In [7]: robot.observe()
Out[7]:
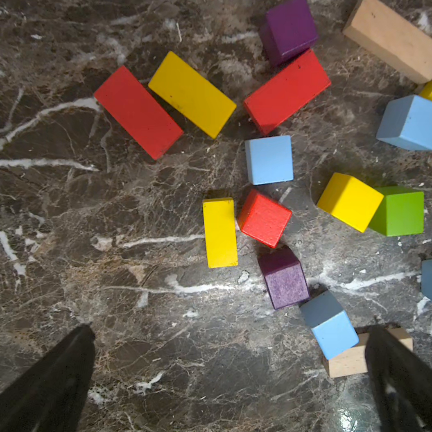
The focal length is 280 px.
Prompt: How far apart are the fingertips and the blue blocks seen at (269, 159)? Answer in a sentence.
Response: The fingertips are 121 millimetres from the blue blocks seen at (269, 159).

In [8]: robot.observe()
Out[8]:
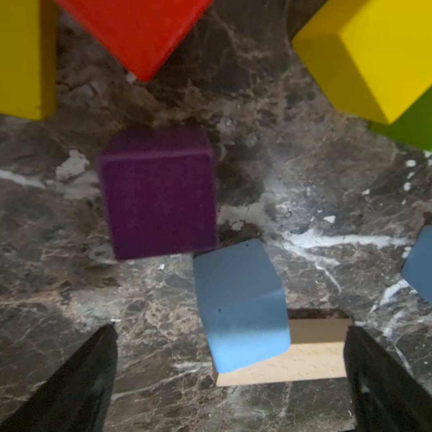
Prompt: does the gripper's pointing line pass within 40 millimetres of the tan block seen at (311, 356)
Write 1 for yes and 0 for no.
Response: 0

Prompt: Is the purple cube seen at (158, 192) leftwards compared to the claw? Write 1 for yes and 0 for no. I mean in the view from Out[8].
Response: 1

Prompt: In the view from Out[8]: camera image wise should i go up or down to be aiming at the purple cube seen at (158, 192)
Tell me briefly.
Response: Up, as the camera sees it.

